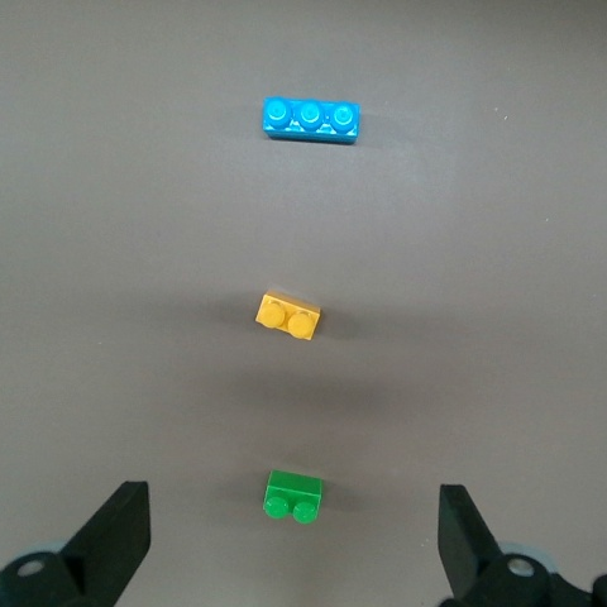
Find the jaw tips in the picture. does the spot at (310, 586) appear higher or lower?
lower

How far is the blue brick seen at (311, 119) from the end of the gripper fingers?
about 396 millimeters

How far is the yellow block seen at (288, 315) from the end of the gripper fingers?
about 360 millimeters

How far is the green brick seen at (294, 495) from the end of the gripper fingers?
about 422 millimeters

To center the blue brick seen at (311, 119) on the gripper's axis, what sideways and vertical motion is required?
left 6 millimeters, up 218 millimeters

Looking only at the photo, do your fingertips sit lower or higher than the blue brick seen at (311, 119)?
lower

